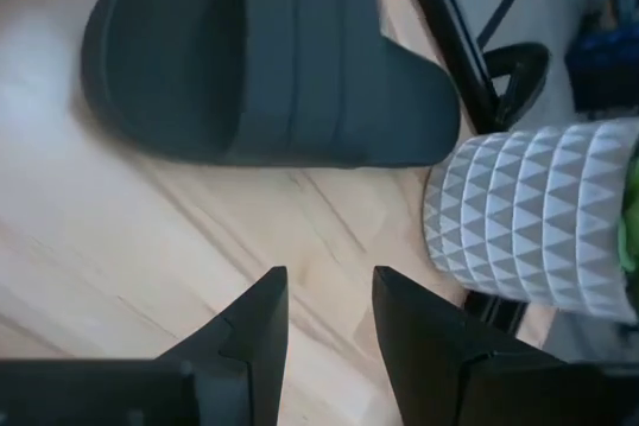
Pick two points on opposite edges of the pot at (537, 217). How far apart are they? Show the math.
True span ≈ 12.6 cm
Edge pixels: (526, 302), (542, 127)
Span in the image = √((542 - 526)² + (302 - 127)²) = 176 px
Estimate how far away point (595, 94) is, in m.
2.496
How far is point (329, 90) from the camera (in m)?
0.172
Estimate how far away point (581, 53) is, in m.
2.416
